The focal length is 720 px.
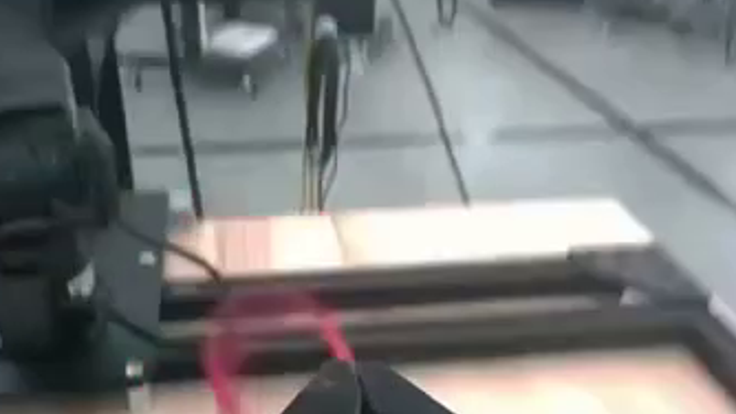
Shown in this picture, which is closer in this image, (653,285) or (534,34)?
(653,285)

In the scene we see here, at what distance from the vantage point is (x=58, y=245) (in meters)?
0.336

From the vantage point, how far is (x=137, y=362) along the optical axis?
0.350m

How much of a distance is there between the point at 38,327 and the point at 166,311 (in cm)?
8.1

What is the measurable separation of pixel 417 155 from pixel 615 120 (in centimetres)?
96.7

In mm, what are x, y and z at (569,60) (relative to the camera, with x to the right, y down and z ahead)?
(1045, -763, 3984)

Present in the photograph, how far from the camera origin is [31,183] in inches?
11.70

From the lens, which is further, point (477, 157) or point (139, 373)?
point (477, 157)

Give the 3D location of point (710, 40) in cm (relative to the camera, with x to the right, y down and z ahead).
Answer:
(189.9, -92.0, 431.7)

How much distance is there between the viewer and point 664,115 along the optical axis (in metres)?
3.318

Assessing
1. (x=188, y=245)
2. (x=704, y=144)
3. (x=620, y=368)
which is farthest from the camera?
(x=704, y=144)

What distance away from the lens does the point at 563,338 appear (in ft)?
1.364

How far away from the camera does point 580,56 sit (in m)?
4.074

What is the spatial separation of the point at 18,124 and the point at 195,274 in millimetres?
174

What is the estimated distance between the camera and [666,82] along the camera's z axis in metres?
3.702

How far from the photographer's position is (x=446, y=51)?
4.071 meters

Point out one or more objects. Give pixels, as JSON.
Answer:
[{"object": "red rubber band", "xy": [267, 340]}]

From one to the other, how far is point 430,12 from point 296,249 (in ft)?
13.822
